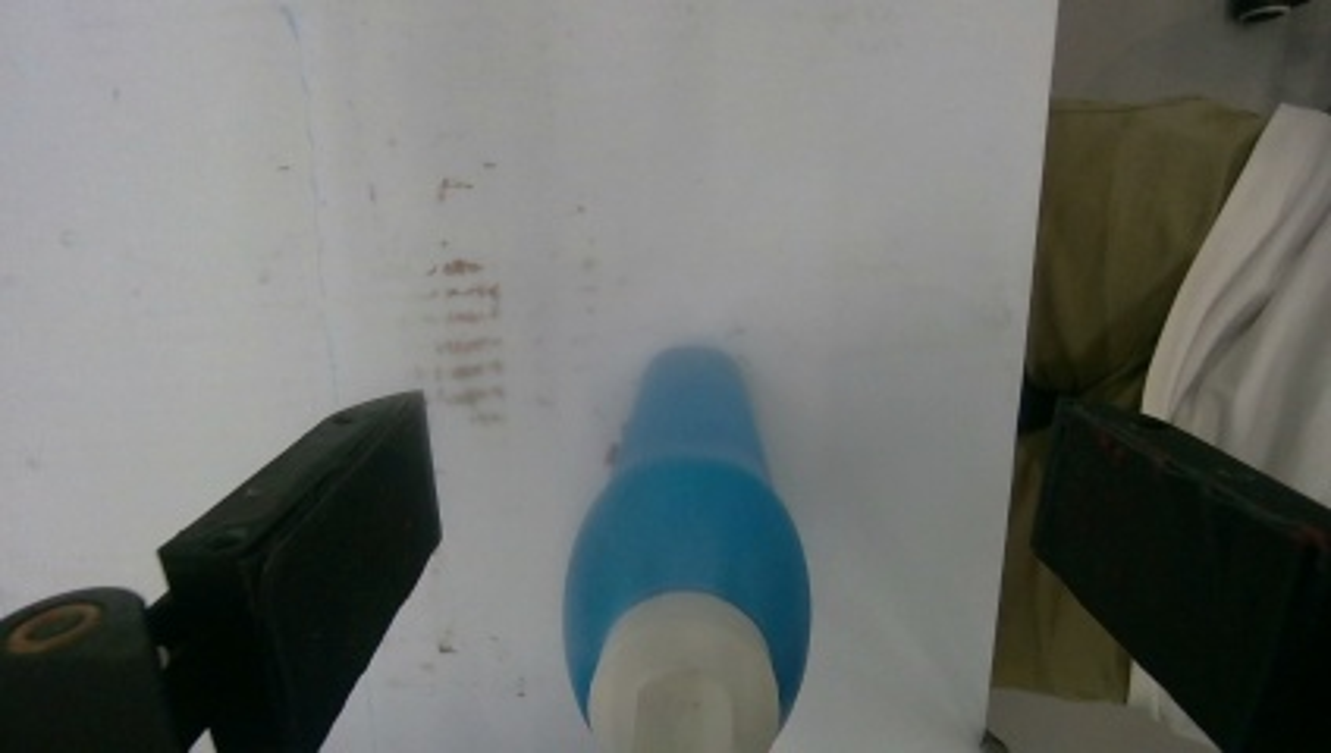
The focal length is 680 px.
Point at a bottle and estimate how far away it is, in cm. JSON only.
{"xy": [685, 588], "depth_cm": 12.6}
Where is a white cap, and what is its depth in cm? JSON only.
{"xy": [682, 698], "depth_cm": 10.4}
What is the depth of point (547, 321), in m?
0.291
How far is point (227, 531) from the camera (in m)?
0.063
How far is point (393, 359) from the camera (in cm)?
29.6
